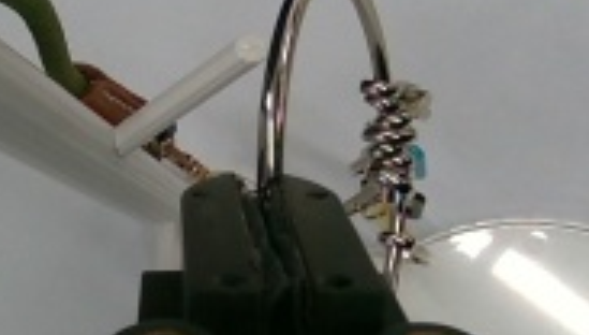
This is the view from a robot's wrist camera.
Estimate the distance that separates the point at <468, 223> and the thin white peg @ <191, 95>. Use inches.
Approximately 6.7 in.
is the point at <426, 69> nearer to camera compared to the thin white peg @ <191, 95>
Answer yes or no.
No.
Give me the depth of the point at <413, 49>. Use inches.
Approximately 12.3 in.
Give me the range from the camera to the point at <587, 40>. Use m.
Approximately 0.301 m.
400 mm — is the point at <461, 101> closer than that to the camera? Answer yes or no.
Yes.
